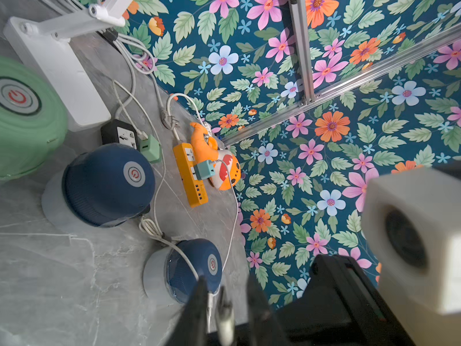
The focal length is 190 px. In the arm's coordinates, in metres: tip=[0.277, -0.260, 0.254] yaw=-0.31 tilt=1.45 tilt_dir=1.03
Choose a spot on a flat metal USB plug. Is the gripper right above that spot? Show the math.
Flat metal USB plug: at (224, 311)
Spot straight below the gripper: (230, 283)
Error right in the image ~ 0.002 m
Error up in the image ~ -0.010 m
Image right, in the arm's axes = (cos(yaw), sin(yaw)) = (cos(-0.31), sin(-0.31)) = (0.952, -0.305)
Image up, in the arm's axes = (-sin(yaw), cos(yaw)) = (0.305, 0.952)
Move = error right * image right + error up * image up = 0.002 * (0.952, -0.305) + (-0.010) * (0.305, 0.952) = (-0.001, -0.010) m
Target = tip + move = (0.277, -0.260) + (-0.001, -0.010) = (0.276, -0.270) m
Distance to move = sqrt((-0.001)**2 + (-0.010)**2) = 0.010 m
Lined up (within 0.02 m)? 0.010 < 0.02, so yes
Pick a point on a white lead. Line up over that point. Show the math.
White lead: at (181, 254)
Spot straight below the gripper: (230, 283)
Error right in the image ~ 0.117 m, after correcting for the viewing angle (in raw pixels, the point is left of the landing spot)
Error up in the image ~ 0.103 m
Image right, in the arm's axes = (cos(yaw), sin(yaw)) = (cos(-0.31), sin(-0.31)) = (0.952, -0.305)
Image up, in the arm's axes = (-sin(yaw), cos(yaw)) = (0.305, 0.952)
Move = error right * image right + error up * image up = 0.117 * (0.952, -0.305) + 0.103 * (0.305, 0.952) = (0.143, 0.062) m
Target = tip + move = (0.277, -0.260) + (0.143, 0.062) = (0.420, -0.198) m
Distance to move = sqrt(0.143**2 + 0.062**2) = 0.156 m
Lined up already (within 0.02 m)? 0.156 >= 0.02, so no
